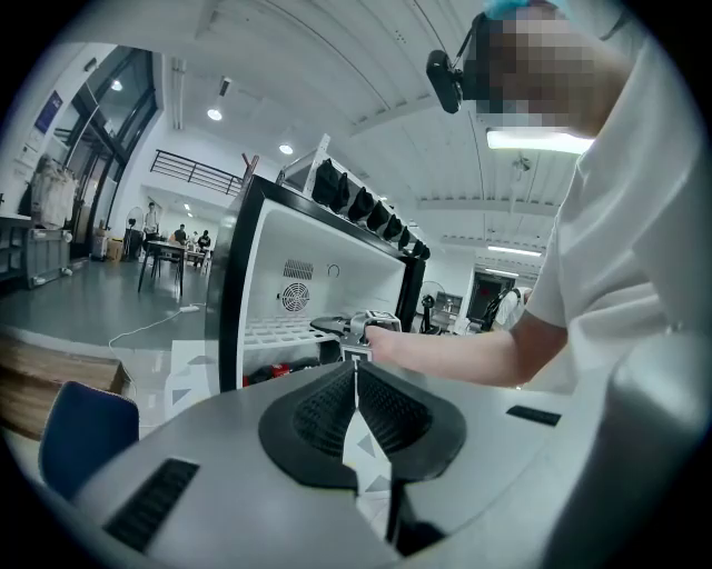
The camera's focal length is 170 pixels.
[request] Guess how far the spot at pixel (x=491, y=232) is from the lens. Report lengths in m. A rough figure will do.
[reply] 3.01 m
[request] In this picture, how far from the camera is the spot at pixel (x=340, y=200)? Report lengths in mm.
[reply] 946 mm
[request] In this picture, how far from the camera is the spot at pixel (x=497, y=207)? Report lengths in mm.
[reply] 2038 mm
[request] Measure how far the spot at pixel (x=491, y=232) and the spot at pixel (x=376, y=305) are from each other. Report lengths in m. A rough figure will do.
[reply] 4.02 m
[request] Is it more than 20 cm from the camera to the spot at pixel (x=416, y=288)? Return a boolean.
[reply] true
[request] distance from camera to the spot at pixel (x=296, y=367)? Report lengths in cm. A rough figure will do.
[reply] 43 cm
